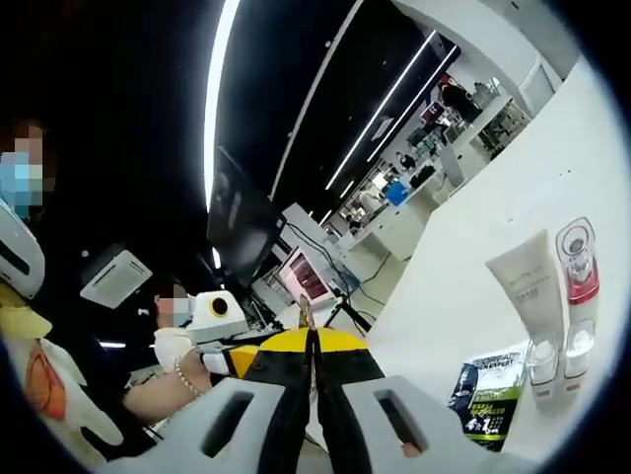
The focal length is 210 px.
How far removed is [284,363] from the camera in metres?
0.072

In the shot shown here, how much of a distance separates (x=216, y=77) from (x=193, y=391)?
6.083 feet

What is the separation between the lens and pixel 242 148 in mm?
2592

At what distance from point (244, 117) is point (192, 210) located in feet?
4.798

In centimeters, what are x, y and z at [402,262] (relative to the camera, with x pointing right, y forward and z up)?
(141.9, 307.6, -38.8)

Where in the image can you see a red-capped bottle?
(579,276)

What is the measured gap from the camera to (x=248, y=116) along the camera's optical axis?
2.176 metres

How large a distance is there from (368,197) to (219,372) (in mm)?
4643

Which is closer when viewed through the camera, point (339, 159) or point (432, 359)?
point (432, 359)

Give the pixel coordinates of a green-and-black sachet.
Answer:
(491, 396)

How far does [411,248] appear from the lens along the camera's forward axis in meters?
2.770

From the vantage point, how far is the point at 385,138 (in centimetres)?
485.6

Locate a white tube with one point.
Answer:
(530, 286)

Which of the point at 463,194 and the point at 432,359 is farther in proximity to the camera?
the point at 463,194

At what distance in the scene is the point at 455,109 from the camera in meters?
2.672

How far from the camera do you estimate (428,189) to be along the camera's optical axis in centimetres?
258.7

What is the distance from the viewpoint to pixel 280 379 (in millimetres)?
62

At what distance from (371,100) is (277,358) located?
4.819m

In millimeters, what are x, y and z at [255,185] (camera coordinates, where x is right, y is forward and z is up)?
(-171, 594, 157)

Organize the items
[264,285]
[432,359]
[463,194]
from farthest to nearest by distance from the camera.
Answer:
1. [264,285]
2. [463,194]
3. [432,359]
